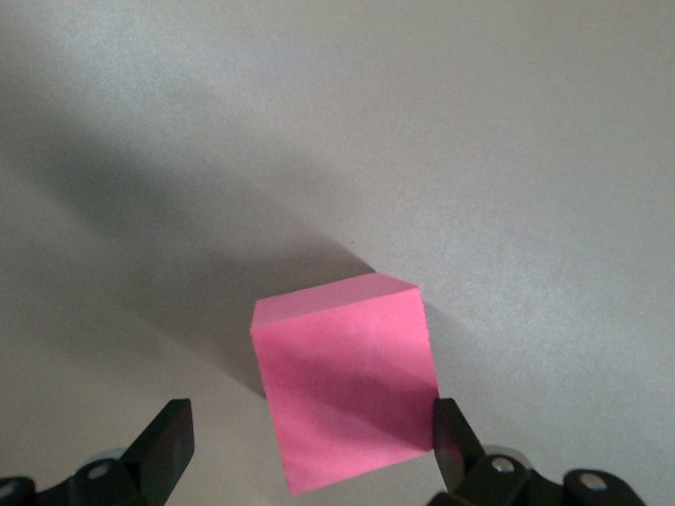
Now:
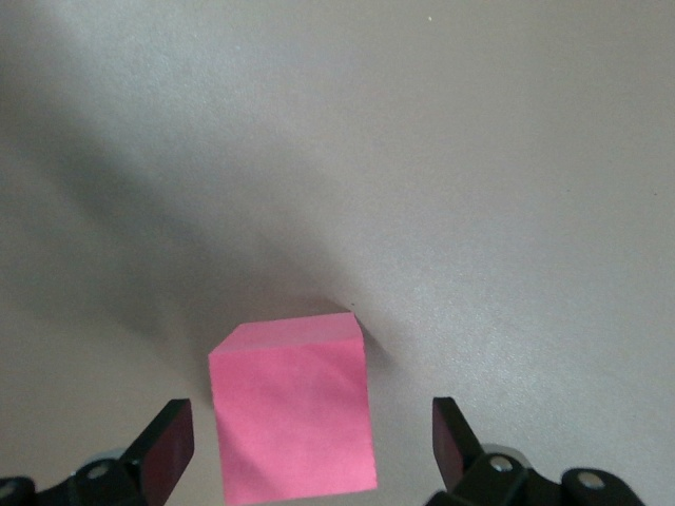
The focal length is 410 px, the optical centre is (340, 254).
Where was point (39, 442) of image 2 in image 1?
[58, 438]
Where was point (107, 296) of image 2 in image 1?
[94, 279]
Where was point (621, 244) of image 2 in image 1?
[636, 125]
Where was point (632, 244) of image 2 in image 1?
[648, 123]
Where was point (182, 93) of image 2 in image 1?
[129, 48]
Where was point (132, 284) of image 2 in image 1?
[118, 262]
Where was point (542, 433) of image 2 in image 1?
[578, 346]
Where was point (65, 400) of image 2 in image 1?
[75, 392]
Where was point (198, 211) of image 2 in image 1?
[171, 172]
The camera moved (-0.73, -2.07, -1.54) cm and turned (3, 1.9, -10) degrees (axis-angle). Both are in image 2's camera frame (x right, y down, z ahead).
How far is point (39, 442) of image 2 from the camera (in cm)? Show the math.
Match in image 1: (58, 438)
Lens distortion: small
Corrected for the turn = (58, 438) rotated by (-3, -1.9, 10) degrees = (0, 413)
Disparity in x = 0 - 39 = -39 px
Pixels from centre = 0 - 340 = -340 px
Depth = (focal length * move right - pixels from centre * move ahead) / disparity = (410 * (-0.73) - (-340) * (-1.54)) / (-39) = (-299.3 - 523.6) / (-39) = -822.9 / (-39) = 21.1 cm
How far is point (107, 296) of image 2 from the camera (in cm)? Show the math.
Match in image 1: (94, 279)
Lens distortion: small
Corrected for the turn = (94, 279) rotated by (-3, -1.9, 10) degrees = (72, 256)
Disparity in y = 256 - 296 = -40 px
Pixels from centre = 256 - 254 = 2 px
Depth = (focal length * move down - pixels from centre * move ahead) / disparity = (410 * (-2.07) - 2 * (-1.54)) / (-40) = (-848.7 - (-3.08)) / (-40) = -845.62 / (-40) = 21.1 cm
